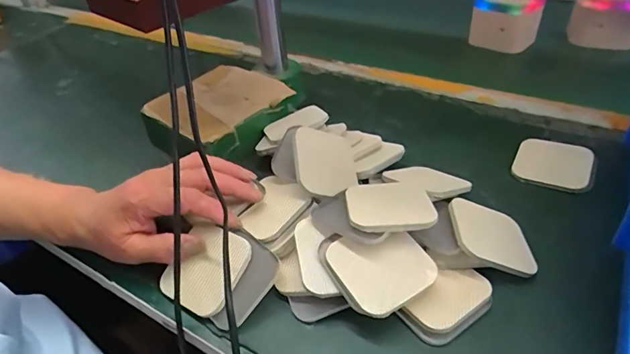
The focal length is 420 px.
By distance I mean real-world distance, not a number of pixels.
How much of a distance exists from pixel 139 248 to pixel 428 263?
220 millimetres

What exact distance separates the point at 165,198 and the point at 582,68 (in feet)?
1.982

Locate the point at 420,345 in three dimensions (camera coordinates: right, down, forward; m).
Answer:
(0.072, 0.116, 0.289)

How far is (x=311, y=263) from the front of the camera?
31.0 centimetres

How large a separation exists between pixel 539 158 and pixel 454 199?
12.7cm

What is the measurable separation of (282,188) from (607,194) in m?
0.288

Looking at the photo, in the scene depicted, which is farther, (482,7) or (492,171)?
(482,7)

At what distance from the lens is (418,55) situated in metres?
0.692

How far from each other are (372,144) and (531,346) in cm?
22.8

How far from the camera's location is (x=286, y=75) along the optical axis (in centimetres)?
53.9

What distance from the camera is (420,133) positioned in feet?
1.559

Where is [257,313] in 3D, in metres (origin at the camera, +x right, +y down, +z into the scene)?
(-0.043, 0.102, 0.315)

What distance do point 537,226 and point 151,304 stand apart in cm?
32.8

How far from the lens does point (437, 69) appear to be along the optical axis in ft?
2.240

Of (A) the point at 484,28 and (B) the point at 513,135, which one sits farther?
(A) the point at 484,28

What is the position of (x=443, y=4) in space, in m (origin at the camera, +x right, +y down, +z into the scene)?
(0.272, -0.365, 0.892)

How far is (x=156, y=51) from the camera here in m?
0.752

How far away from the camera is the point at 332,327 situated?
0.302 metres

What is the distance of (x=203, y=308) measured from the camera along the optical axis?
33.5 centimetres

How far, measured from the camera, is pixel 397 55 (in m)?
0.715

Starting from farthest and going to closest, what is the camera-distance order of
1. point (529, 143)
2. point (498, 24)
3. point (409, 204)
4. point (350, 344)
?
point (498, 24), point (529, 143), point (409, 204), point (350, 344)

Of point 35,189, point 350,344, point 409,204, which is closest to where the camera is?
point 350,344
